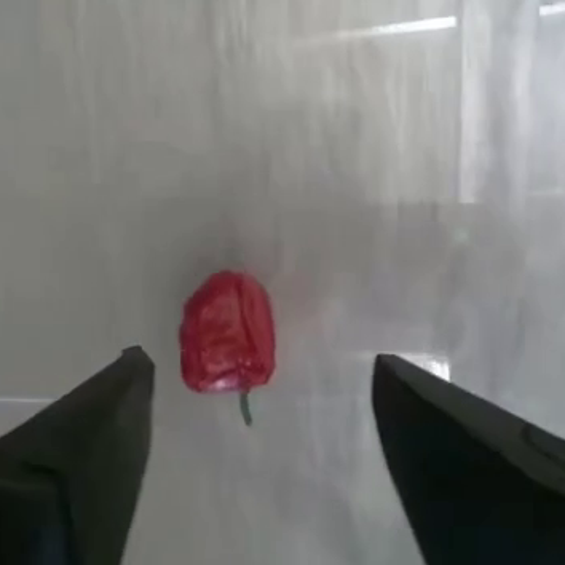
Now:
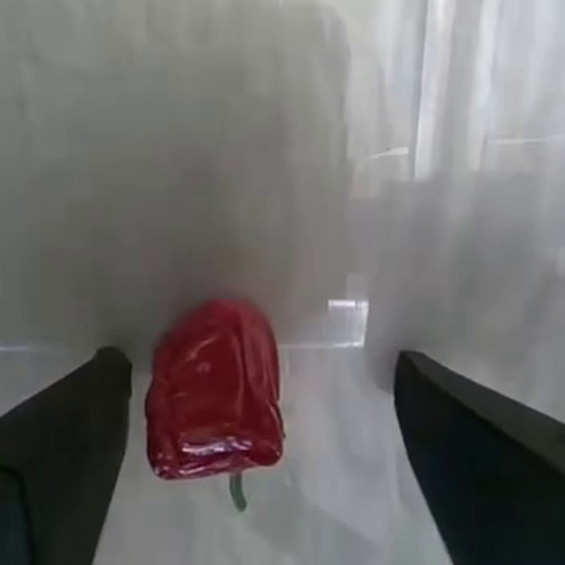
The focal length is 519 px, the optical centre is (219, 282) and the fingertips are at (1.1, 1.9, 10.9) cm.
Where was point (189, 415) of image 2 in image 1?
[209, 343]
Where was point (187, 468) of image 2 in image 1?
[208, 381]
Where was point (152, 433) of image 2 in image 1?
[184, 354]
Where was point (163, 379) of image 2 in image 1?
[191, 319]
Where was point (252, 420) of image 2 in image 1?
[252, 347]
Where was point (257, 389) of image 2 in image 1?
[250, 328]
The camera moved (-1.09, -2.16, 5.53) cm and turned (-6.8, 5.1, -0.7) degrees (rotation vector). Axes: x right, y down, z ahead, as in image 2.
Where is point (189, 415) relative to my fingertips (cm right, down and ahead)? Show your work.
Match in image 1: (209, 343)
Lens distortion: small
Without the rotation = (209, 343) rotated by (6.8, -5.1, 0.7) degrees = (162, 281)
Disparity in y = 281 - 415 = -134 px
Pixels from centre = 281 - 282 = -1 px
Depth = (focal length * move down - pixels from centre * move ahead) / disparity = (519 * (-2.16) - (-1) * 5.53) / (-134) = (-1121.04 - (-5.53)) / (-134) = -1115.51 / (-134) = 8.3 cm
Right of the camera = (x - centre x) * depth / focal length = (189 - 219) * 8.3 / 519 = -0.5 cm
Down from the camera = (y - centre y) * depth / focal length = (415 - 282) * 8.3 / 519 = 2.1 cm
Offset = (right, down, depth) - fingertips = (-0.5, 2.1, 8.3) - (1.1, 1.9, 10.9) = (-1.6, 0.2, -2.6) cm
Would closing now pinch that exact spot? maybe
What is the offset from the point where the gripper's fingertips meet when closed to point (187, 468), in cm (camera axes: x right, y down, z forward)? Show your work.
Match in image 1: (208, 381)
Lens distortion: small
Without the rotation = (208, 381) rotated by (6.8, -5.1, 0.7) degrees = (161, 318)
Disparity in y = 318 - 468 = -150 px
Pixels from centre = 318 - 282 = 36 px
Depth = (focal length * move down - pixels from centre * move ahead) / disparity = (519 * (-2.16) - 36 * 5.53) / (-150) = (-1121.04 - 199.08) / (-150) = -1320.12 / (-150) = 8.8 cm
Right of the camera = (x - centre x) * depth / focal length = (187 - 219) * 8.8 / 519 = -0.5 cm
Down from the camera = (y - centre y) * depth / focal length = (468 - 282) * 8.8 / 519 = 3.2 cm
Offset = (right, down, depth) - fingertips = (-0.5, 3.2, 8.8) - (1.1, 1.9, 10.9) = (-1.6, 1.3, -2.1) cm
Would closing now pinch that exact spot? yes
